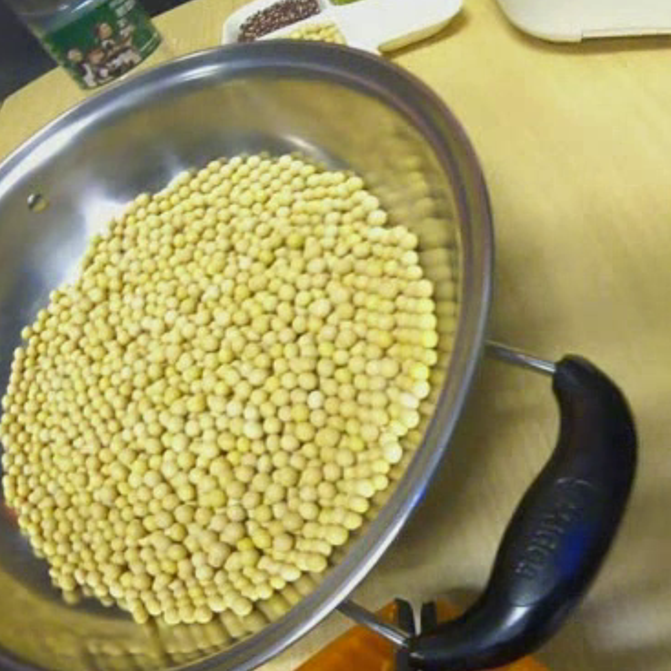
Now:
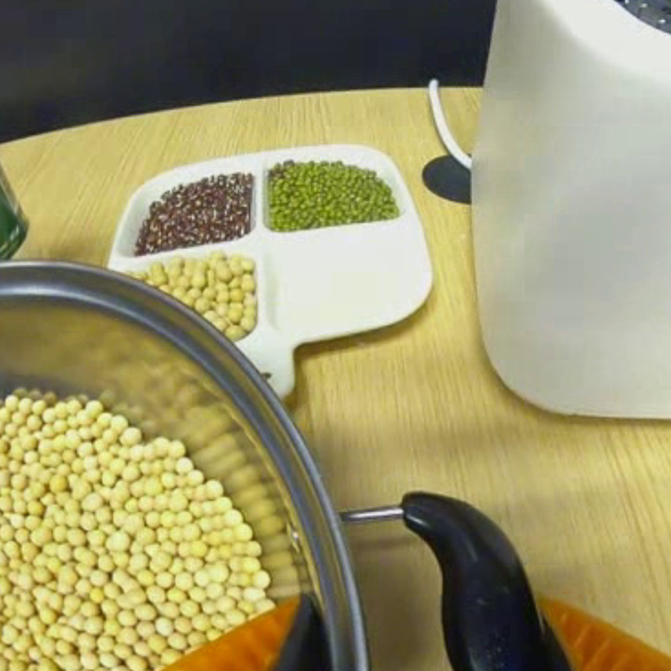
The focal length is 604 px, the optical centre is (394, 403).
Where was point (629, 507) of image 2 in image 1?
[662, 103]
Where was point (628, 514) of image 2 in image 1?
[663, 108]
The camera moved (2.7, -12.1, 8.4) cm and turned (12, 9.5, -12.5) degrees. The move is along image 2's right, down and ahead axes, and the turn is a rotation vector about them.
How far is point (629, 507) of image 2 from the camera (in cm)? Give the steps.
Same point in image 1: (662, 103)
Lens distortion: too large to triangulate
Depth by eye ≈ 17.8 cm
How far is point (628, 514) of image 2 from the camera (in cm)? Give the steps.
Same point in image 1: (663, 108)
Lens distortion: too large to triangulate
Depth by eye ≈ 17.7 cm
